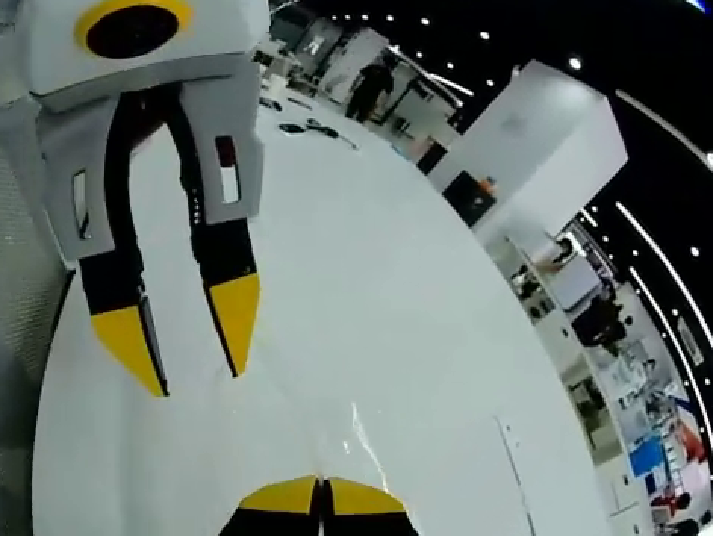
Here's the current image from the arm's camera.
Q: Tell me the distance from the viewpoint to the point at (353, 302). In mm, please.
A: about 419 millimeters
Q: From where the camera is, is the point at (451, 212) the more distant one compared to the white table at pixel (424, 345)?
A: yep
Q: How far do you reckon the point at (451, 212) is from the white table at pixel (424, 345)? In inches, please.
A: about 39.9 inches
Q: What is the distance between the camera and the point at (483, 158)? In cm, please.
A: about 271.3 centimeters
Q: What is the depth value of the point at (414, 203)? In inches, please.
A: about 39.8 inches
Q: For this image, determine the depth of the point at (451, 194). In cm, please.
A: about 272.0 centimeters
